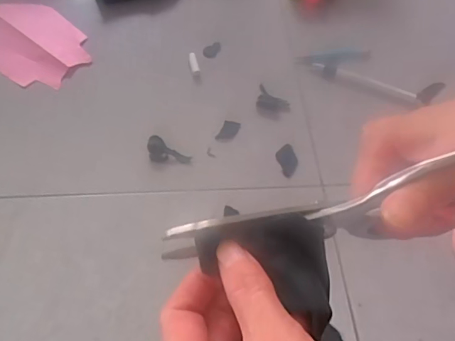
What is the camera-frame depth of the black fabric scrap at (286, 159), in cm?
48.1
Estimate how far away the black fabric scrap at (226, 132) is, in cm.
49.7
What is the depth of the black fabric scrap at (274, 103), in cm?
51.8
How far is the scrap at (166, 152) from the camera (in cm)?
47.8
